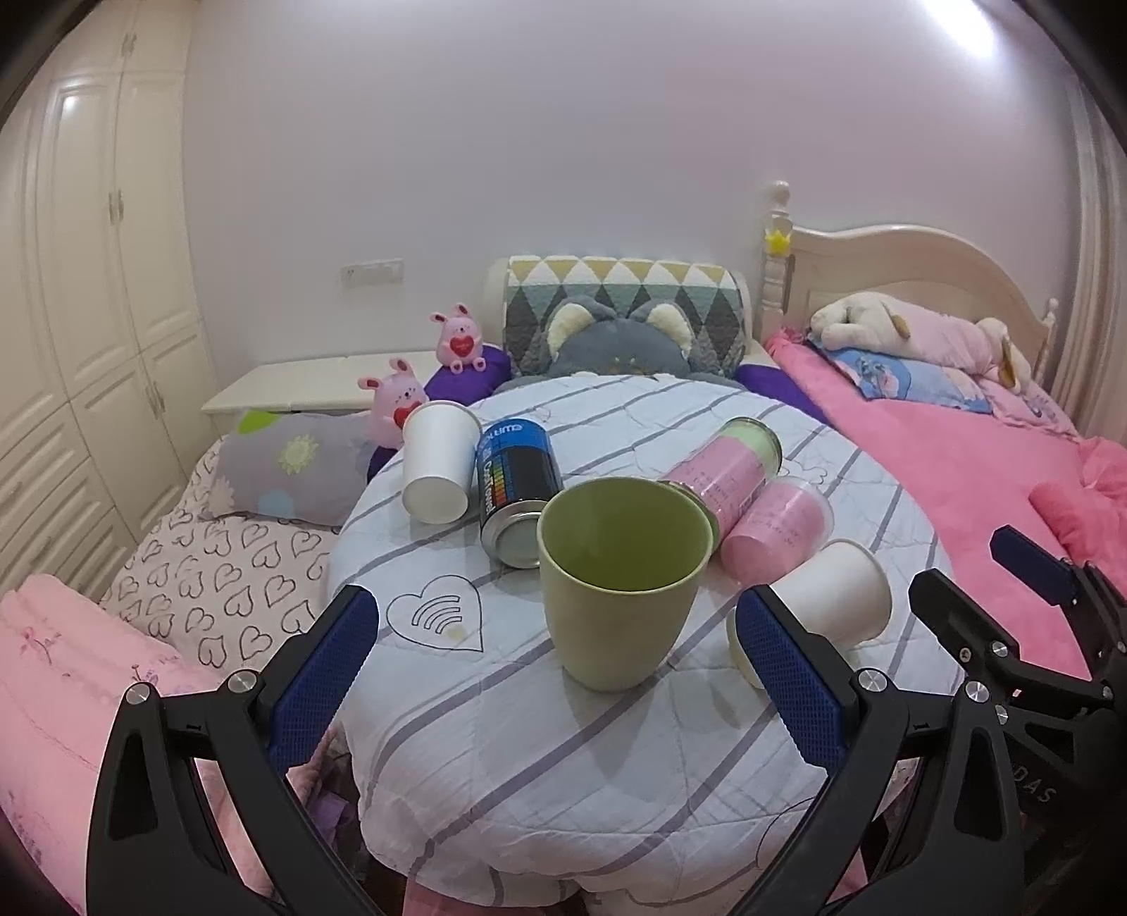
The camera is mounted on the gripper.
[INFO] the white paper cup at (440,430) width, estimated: 57 mm
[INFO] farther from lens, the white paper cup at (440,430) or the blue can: the white paper cup
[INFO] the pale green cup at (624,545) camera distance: 229 mm
